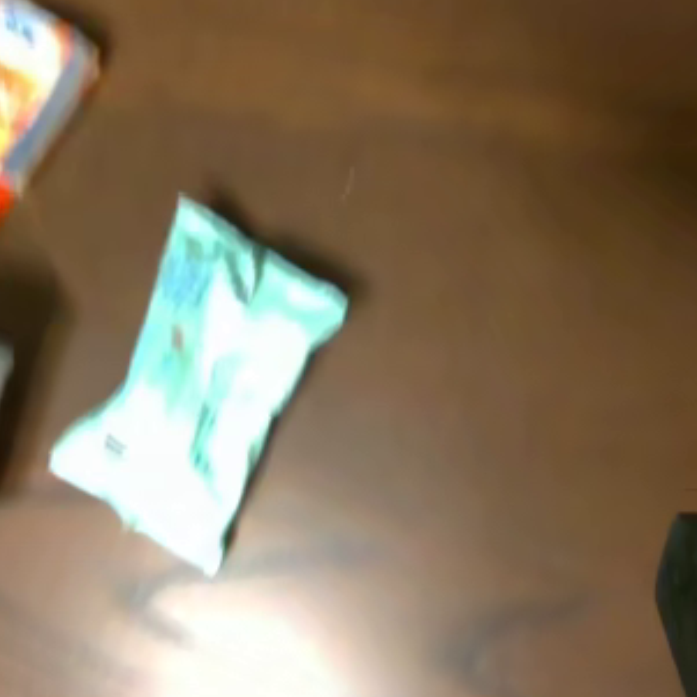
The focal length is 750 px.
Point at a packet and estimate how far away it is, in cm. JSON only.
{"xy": [163, 452], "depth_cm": 30.4}
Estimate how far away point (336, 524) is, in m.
0.32
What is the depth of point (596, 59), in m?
0.31
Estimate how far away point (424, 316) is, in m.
0.31
